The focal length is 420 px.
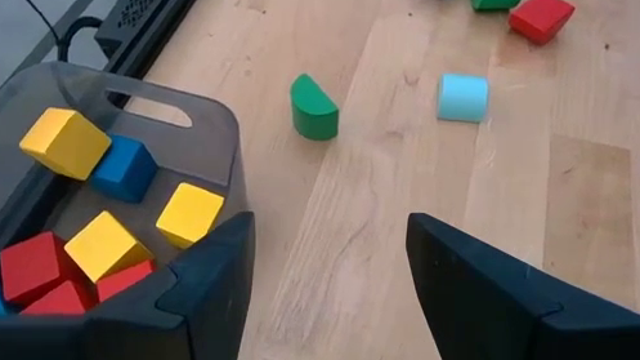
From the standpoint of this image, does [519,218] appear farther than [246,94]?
No

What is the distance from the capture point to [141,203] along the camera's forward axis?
268 mm

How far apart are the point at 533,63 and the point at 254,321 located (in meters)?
0.272

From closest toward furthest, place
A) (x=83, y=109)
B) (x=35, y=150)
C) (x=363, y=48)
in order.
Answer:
(x=35, y=150)
(x=83, y=109)
(x=363, y=48)

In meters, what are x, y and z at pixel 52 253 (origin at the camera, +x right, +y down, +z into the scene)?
(-0.145, 0.040, 0.217)

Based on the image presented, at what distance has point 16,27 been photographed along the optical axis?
1.574 meters

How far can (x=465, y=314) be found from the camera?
81 mm

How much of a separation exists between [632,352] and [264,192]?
0.773 feet

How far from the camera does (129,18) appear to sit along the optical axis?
748 mm

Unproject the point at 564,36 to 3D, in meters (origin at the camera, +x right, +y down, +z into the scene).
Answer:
(0.190, -0.112, 0.331)

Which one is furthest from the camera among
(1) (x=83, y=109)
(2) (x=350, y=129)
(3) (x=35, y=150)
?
(2) (x=350, y=129)

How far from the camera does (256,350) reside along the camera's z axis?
227 mm

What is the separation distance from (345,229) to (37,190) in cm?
19.6

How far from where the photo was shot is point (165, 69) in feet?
1.065

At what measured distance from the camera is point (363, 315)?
235 millimetres

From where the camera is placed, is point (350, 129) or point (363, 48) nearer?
point (350, 129)

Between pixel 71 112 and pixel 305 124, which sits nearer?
pixel 71 112

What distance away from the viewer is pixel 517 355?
0.216ft

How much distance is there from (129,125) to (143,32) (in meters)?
0.111

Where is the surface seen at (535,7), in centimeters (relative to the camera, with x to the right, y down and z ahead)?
(16.2, -13.0, 31.9)

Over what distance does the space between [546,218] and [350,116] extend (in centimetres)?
13.9

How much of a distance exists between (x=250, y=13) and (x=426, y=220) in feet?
1.003

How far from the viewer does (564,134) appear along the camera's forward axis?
0.949 ft
